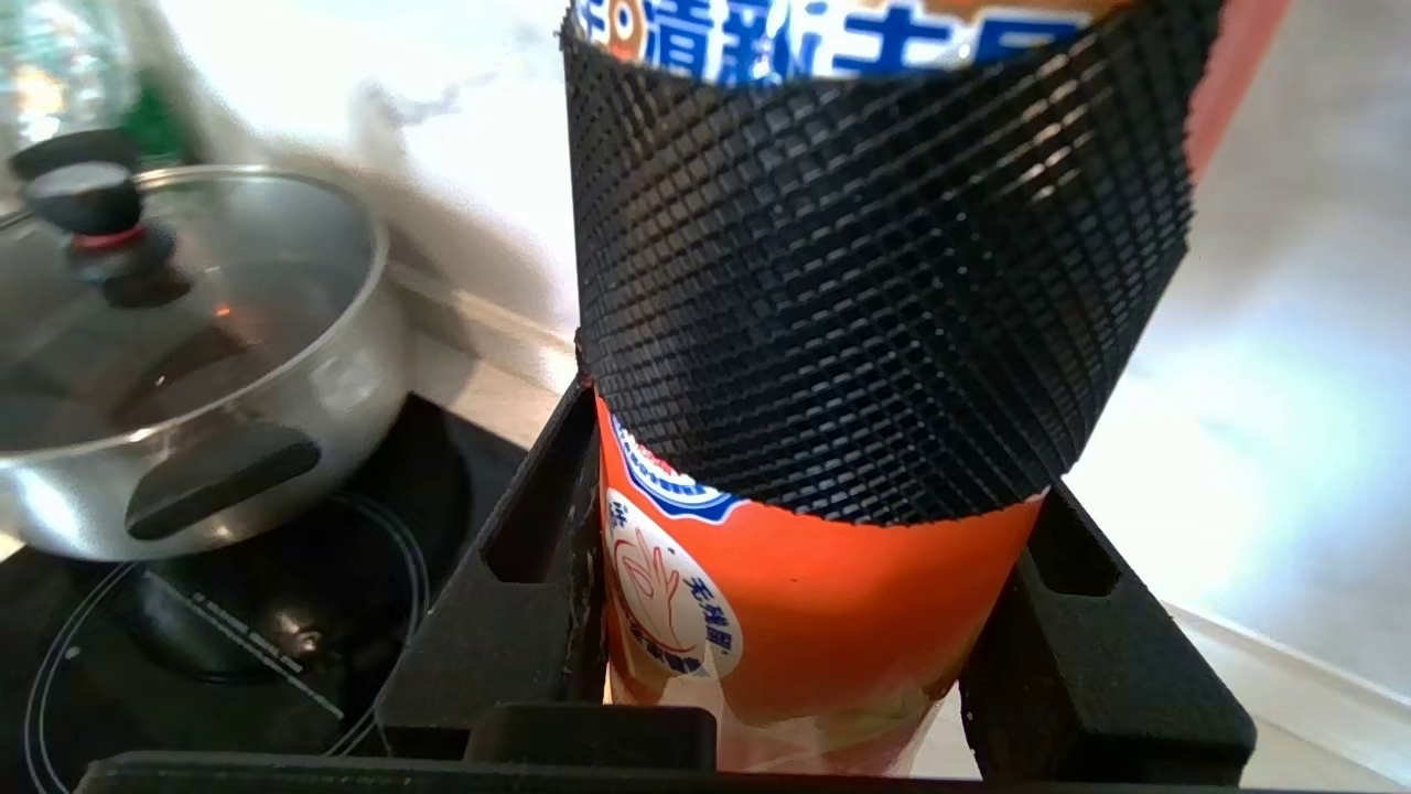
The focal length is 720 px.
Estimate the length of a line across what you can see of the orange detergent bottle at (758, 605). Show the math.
True span ≈ 4.6 cm
Opposite edges: (609, 572), (967, 653)
Span in the image = √((967 − 609)² + (653 − 572)²) = 367 px
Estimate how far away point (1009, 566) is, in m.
0.083
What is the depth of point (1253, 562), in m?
0.352
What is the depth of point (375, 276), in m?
0.410
